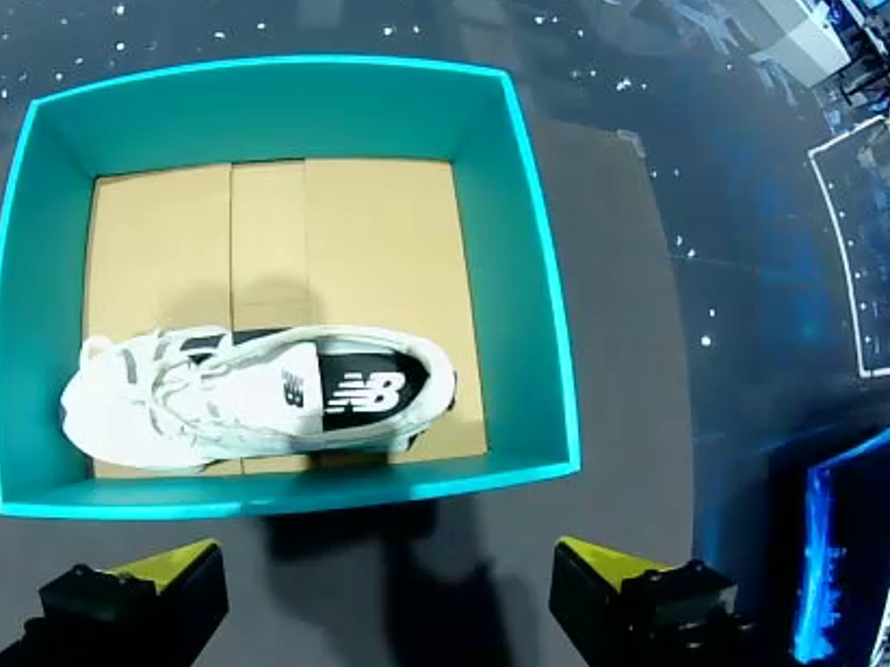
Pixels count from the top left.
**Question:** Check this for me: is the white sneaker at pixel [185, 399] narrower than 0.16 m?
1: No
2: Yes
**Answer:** 2

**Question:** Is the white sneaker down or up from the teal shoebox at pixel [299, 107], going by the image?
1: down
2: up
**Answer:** 1

